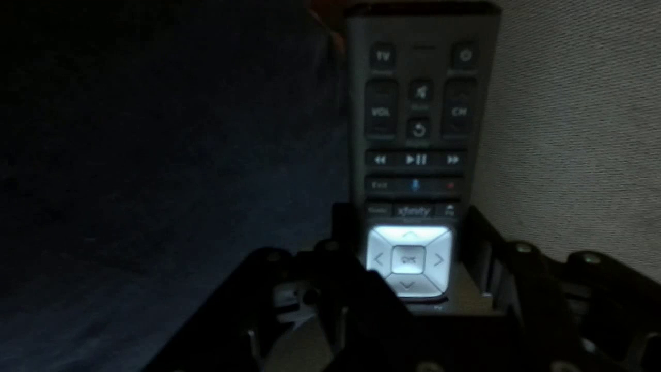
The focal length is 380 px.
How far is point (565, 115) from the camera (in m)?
0.342
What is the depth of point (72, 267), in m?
0.203
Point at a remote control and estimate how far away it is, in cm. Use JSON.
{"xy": [421, 44], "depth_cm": 11.8}
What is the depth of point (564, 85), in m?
0.333
